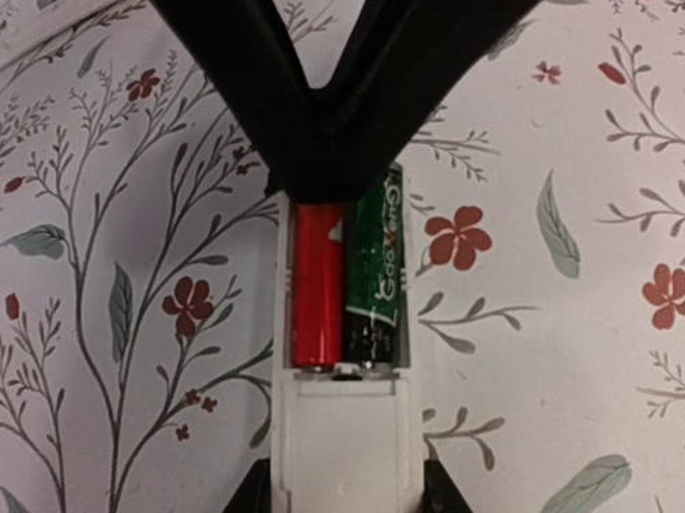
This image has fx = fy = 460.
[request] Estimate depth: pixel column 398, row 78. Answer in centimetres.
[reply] Pixel column 398, row 78 sits about 6.6 centimetres away.
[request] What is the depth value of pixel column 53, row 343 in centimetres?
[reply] About 11.9 centimetres from the camera.
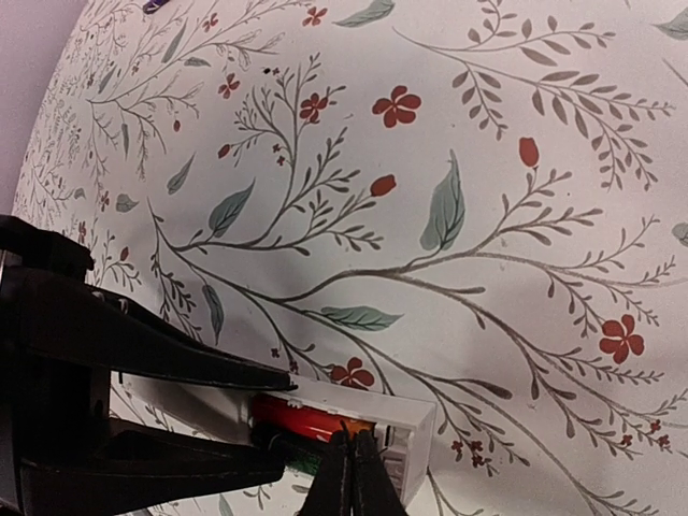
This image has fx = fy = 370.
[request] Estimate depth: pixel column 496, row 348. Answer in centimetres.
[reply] Pixel column 496, row 348 sits about 10.1 centimetres away.
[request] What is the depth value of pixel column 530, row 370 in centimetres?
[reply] About 9.5 centimetres from the camera.
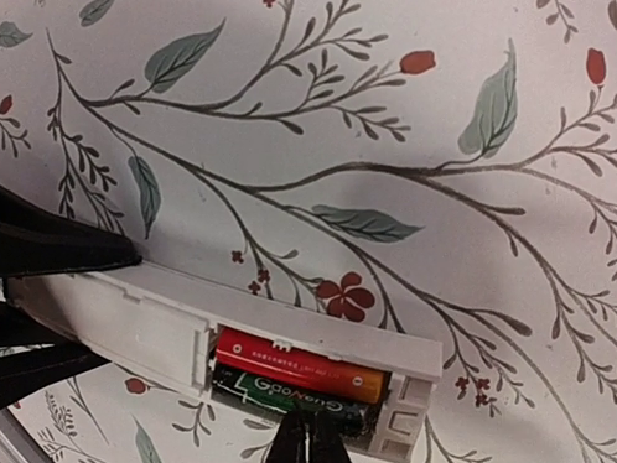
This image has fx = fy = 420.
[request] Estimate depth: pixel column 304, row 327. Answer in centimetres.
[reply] Pixel column 304, row 327 sits about 10.6 centimetres away.
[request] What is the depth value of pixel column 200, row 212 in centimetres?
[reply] About 12.6 centimetres from the camera.
